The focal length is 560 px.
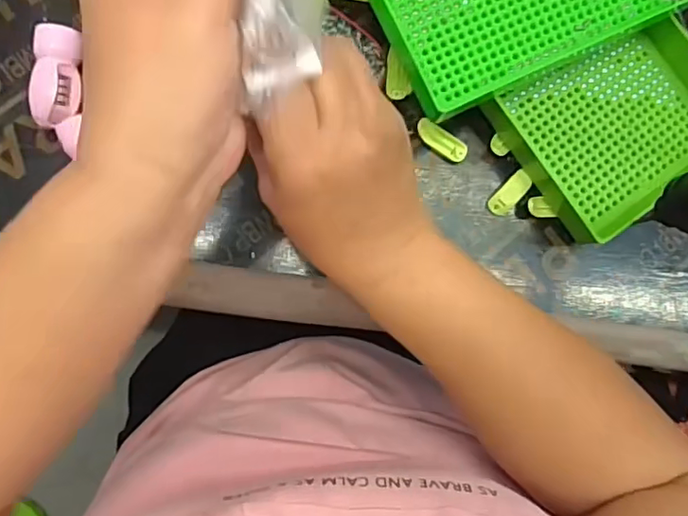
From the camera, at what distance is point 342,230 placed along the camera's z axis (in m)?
0.275

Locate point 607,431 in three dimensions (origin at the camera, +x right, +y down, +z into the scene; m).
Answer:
(0.141, 0.092, 0.300)

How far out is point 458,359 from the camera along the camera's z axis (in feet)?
1.019

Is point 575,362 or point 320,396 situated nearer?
point 575,362

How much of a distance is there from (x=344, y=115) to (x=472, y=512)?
0.184 meters

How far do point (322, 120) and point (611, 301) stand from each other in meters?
0.282

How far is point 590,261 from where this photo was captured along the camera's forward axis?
414 millimetres

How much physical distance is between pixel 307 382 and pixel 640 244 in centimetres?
27.0

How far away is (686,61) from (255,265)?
0.354m

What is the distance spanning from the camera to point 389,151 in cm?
27.3

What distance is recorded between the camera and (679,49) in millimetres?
405

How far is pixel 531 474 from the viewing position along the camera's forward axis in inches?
12.61

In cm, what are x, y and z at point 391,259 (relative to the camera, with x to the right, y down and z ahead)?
(2.5, 0.0, 29.5)

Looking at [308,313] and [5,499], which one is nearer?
[5,499]

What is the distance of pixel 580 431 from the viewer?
303 millimetres

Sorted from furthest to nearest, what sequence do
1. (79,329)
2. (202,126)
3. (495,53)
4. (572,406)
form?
1. (495,53)
2. (572,406)
3. (79,329)
4. (202,126)

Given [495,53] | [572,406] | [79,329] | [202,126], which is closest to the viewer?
[202,126]

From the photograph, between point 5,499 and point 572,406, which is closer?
point 5,499

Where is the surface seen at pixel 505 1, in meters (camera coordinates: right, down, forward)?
(0.113, -0.180, 0.381)

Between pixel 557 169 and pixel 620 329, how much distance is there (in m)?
0.127

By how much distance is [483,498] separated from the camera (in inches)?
10.25

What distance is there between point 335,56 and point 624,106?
0.265 m

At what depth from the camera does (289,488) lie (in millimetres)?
258
